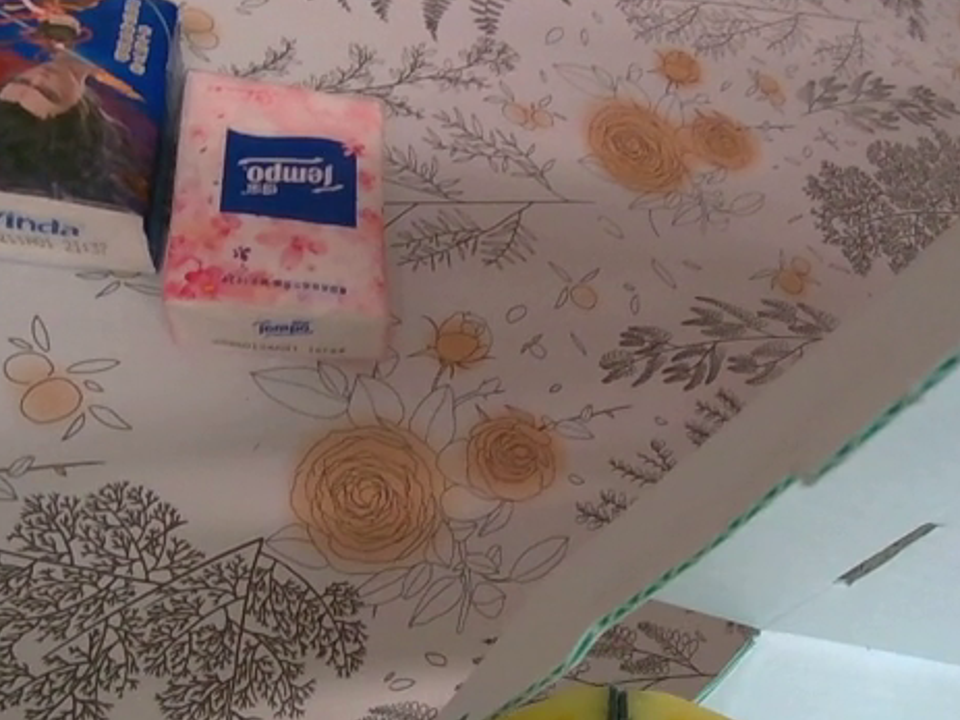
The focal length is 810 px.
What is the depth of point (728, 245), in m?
0.305
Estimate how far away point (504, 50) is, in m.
0.301
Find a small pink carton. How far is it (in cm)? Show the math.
Position in the image: (274, 262)
Endpoints: (173, 205), (383, 227)
Span in pixels = sqrt((383 - 173)^2 + (227 - 205)^2) = 211 px
Physical span: about 5.0 cm
Depth = focal length * physical span / span in pixels = 810 * 5.0 / 211 = 19.2 cm
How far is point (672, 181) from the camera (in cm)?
30.7
